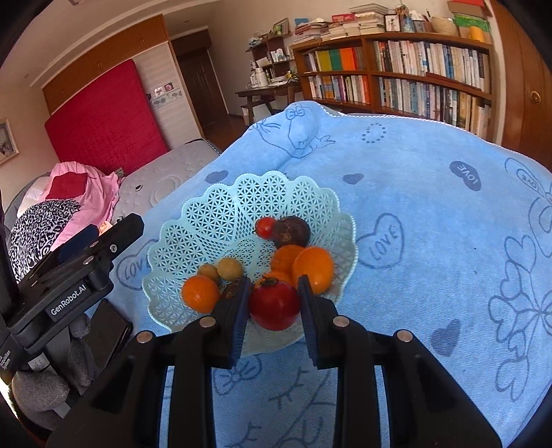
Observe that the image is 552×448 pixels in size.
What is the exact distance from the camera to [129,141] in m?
2.41

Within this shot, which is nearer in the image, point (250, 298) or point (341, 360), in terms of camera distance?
point (341, 360)

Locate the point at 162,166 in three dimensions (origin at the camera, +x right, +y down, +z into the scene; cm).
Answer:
(-106.3, -57.8, 176.7)

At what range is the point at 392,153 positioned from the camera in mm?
320

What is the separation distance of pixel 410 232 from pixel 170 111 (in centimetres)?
368.6

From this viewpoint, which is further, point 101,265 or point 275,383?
point 275,383

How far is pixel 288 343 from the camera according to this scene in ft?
0.39

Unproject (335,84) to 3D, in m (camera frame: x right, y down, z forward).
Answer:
(0.492, -1.143, 1.365)

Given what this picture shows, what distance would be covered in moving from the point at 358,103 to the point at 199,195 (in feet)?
4.95

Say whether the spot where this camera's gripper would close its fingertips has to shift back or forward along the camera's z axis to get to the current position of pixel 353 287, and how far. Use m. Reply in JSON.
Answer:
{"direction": "forward", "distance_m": 0.058}

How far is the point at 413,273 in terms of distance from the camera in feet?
0.58

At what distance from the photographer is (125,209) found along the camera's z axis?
1.29m

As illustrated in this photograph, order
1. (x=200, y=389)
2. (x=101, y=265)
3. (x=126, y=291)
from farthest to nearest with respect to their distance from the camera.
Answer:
(x=126, y=291) → (x=101, y=265) → (x=200, y=389)

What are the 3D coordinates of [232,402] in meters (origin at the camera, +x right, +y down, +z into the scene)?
(-0.036, 0.148, 0.131)

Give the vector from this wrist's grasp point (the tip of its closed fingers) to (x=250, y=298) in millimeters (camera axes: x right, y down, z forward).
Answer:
(-14, 3, -17)

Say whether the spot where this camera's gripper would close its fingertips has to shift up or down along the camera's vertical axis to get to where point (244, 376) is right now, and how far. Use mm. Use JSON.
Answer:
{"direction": "down", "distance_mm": 92}

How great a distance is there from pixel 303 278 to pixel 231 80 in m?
4.85

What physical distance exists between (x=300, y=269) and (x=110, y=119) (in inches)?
136.35

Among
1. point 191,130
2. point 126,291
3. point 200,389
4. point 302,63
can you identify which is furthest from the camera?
point 191,130

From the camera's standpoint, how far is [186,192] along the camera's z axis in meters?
0.29

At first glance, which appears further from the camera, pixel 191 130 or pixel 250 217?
pixel 191 130

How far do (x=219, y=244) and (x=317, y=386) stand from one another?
19.9 centimetres

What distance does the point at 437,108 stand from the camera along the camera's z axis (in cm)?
77.0

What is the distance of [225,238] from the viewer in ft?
0.88

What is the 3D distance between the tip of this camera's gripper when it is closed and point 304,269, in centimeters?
3.8

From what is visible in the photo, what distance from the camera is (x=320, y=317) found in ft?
0.27

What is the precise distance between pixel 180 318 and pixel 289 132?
337 mm
